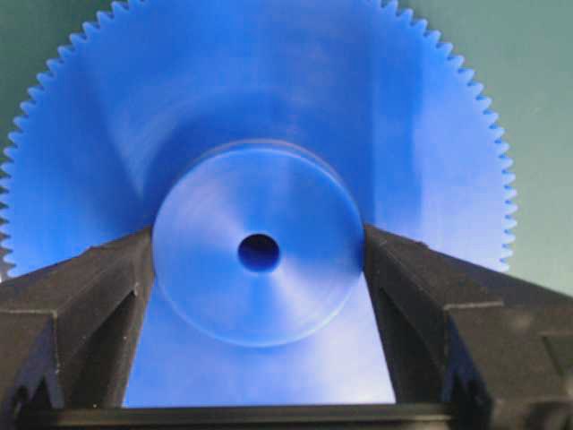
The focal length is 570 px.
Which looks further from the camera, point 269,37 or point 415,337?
point 269,37

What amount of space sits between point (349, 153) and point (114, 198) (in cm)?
7.2

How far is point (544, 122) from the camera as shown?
178mm

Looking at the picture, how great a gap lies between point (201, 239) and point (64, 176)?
0.150ft

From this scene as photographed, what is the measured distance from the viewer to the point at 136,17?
15.6cm

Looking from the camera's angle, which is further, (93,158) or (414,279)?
(93,158)

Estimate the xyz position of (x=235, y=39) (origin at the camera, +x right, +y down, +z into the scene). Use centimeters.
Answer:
(-1.1, -4.8, 15.8)

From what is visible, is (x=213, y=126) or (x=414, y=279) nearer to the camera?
(x=414, y=279)

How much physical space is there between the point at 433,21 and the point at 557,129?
5.3 cm

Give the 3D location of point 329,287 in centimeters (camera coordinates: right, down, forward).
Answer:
(1.6, 2.2, 16.8)

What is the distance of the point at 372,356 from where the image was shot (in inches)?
7.38

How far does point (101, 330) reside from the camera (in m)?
0.14

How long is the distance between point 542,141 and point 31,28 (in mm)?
160

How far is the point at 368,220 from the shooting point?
175mm

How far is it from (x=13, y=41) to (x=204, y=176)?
7.1cm

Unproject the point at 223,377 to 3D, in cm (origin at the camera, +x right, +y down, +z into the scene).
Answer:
(-1.7, 5.5, 18.9)

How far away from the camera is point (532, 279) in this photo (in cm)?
19.5

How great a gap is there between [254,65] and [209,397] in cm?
10.9

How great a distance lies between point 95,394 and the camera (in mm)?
125

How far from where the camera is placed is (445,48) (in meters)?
0.16

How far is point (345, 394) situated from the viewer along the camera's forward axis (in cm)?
19.3
